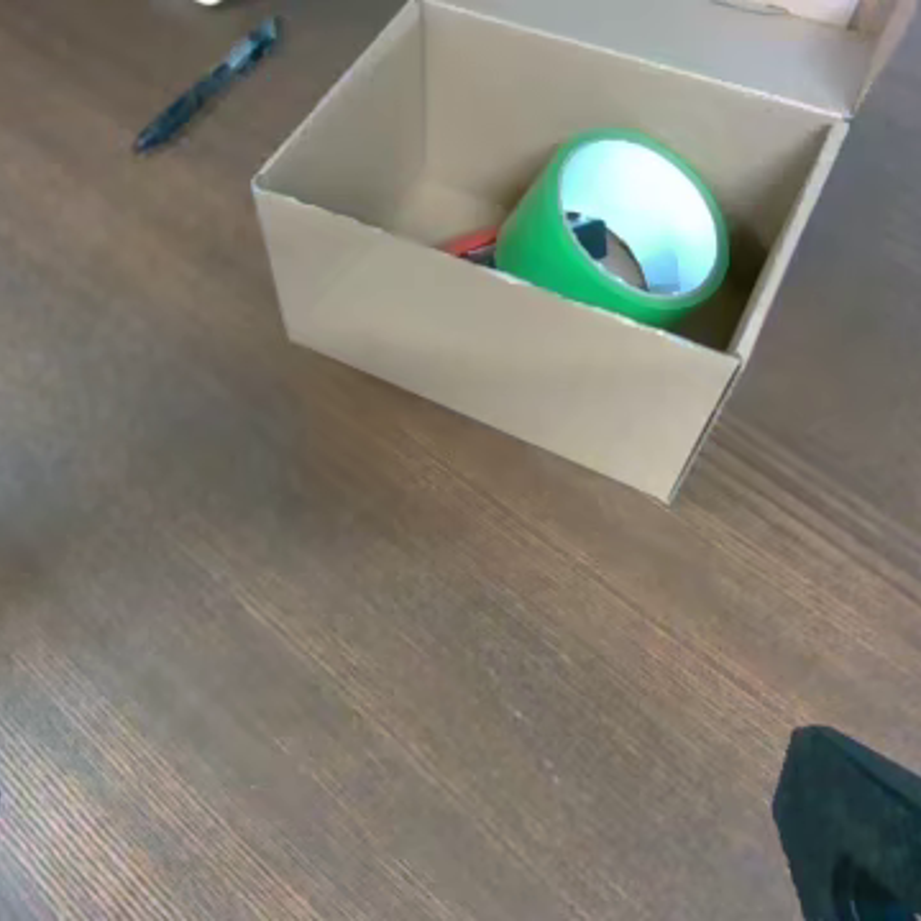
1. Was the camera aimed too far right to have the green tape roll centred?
no
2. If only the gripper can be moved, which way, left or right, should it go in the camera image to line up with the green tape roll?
right
